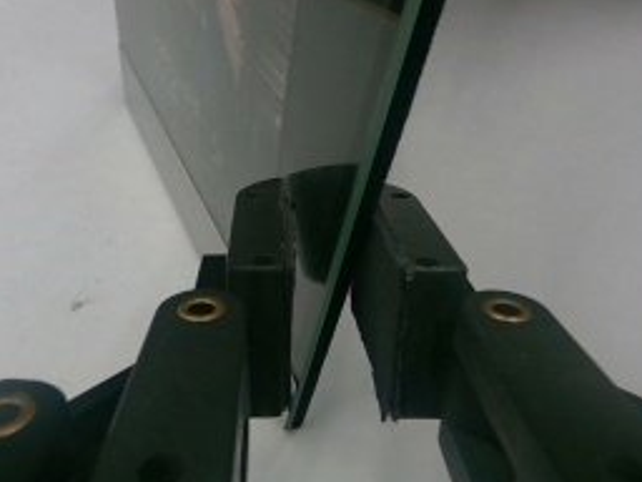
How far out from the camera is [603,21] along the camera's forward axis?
24.2cm

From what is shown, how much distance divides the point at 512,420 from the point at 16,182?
0.213 meters

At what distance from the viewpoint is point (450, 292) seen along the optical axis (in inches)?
3.26

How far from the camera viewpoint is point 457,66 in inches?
9.13

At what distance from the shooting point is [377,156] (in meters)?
0.081

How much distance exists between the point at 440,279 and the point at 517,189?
0.408ft

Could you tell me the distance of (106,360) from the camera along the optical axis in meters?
0.165

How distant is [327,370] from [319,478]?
0.030 meters

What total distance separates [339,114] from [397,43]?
0.058 feet

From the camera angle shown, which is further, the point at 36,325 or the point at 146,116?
the point at 146,116

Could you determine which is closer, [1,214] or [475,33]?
[1,214]

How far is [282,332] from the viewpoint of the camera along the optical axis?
0.085 m

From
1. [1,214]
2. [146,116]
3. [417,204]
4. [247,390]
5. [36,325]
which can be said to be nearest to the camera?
[247,390]

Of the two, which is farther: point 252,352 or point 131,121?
point 131,121

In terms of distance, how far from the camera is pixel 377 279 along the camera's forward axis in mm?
91

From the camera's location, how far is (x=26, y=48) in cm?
26.3

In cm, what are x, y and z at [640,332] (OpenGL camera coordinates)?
(9.2, -2.6, -16.1)

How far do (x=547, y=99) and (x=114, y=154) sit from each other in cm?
17.3

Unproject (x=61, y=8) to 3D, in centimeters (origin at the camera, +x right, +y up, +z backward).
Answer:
(-13.8, 12.3, -28.1)

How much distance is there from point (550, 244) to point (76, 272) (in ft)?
0.523

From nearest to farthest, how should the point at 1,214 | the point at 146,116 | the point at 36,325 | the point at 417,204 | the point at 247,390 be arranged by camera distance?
the point at 247,390 < the point at 417,204 < the point at 36,325 < the point at 1,214 < the point at 146,116

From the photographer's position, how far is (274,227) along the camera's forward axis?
94mm

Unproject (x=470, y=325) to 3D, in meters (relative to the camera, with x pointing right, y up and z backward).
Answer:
(0.020, -0.012, -0.076)
